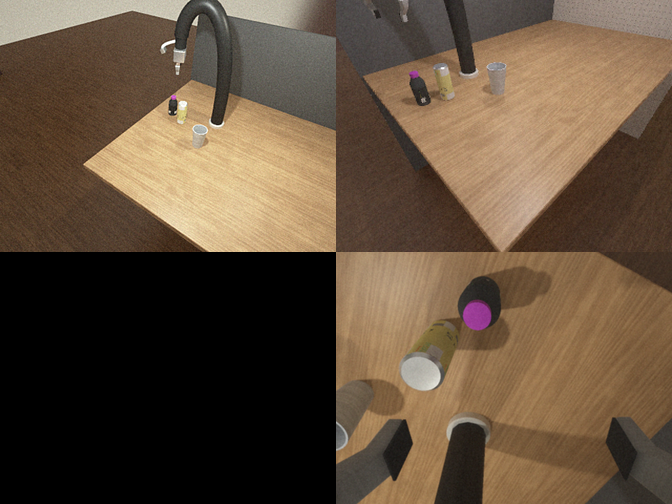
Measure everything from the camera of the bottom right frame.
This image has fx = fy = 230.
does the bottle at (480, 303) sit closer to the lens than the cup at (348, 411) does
Yes.

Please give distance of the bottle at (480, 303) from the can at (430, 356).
Between the bottle at (480, 303) and the can at (430, 356), the distance is 8.3cm.

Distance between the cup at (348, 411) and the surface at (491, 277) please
The surface at (491, 277) lies at a distance from the cup at (348, 411) of about 30.1cm.

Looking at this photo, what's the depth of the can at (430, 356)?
The z-distance from the camera to the can at (430, 356) is 26.3cm.

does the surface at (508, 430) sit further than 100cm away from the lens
No.

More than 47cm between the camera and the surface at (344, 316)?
No.

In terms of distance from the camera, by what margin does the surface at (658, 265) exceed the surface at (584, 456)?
From the viewpoint, the surface at (658, 265) is farther than the surface at (584, 456) by approximately 53.4cm.

